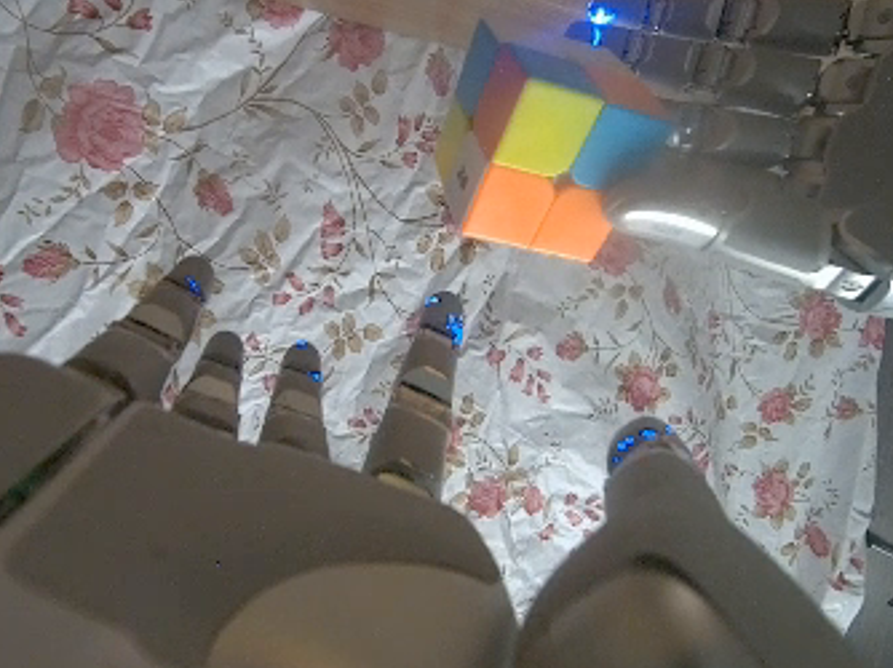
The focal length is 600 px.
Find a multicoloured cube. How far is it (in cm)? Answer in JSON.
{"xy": [554, 121], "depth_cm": 16.7}
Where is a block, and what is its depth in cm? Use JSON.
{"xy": [573, 231], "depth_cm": 18.8}
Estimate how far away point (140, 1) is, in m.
0.556
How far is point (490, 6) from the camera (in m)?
0.528
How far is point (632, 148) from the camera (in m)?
0.174
